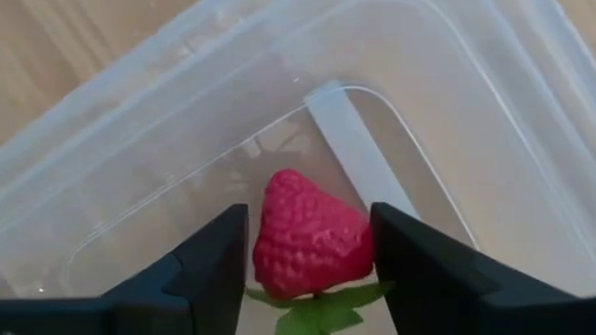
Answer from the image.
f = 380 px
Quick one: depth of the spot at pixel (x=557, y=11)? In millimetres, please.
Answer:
106mm
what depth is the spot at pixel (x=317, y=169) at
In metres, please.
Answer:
0.117m
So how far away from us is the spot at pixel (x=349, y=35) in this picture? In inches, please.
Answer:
4.3in
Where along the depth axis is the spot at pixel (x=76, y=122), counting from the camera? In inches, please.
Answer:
4.7in
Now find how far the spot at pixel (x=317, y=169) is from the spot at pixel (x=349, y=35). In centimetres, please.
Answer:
4.0cm
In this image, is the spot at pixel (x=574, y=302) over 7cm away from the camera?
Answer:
no
